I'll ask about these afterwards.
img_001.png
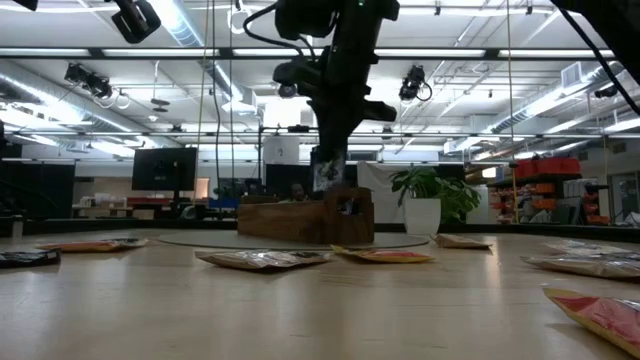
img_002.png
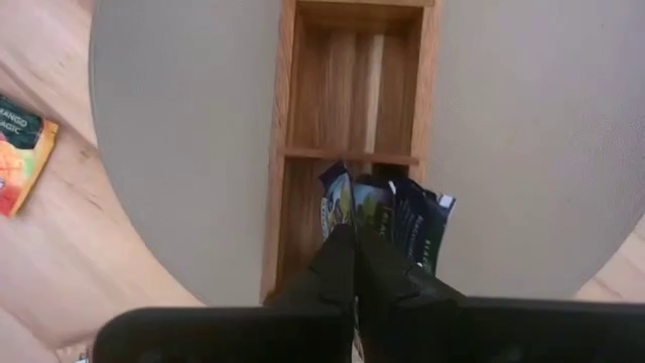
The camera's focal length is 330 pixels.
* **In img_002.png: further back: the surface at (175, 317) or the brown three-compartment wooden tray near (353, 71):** the brown three-compartment wooden tray near (353, 71)
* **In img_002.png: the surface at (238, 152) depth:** 22 cm
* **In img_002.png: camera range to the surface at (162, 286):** 23 cm
